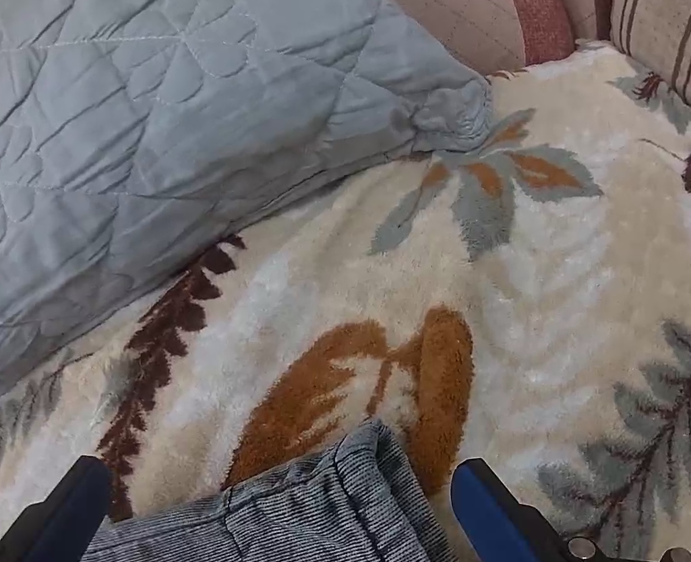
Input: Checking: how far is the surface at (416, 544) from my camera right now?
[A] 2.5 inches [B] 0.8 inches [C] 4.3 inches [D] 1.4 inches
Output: [C]
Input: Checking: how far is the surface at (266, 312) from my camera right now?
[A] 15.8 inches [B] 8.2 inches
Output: [B]
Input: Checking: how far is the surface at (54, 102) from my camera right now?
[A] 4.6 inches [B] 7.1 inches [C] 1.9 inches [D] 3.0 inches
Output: [B]
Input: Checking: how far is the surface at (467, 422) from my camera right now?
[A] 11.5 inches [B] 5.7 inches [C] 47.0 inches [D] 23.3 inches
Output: [B]
